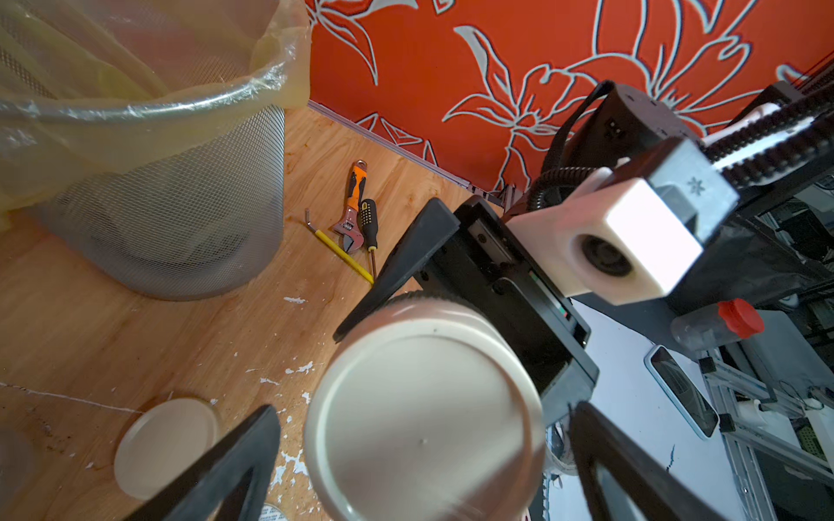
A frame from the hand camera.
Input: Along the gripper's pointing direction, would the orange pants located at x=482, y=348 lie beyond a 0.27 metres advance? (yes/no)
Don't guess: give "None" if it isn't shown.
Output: None
Input: Find the loose cream lid and give the pixel. Don't guess: give "None" if it isn't shown.
Output: x=166, y=446
Input: Give a pixel on a screwdriver, and its distance along the optical axis in metres. Don't guess: give "None" if it isn't shown.
Output: x=369, y=226, 0.502 metres
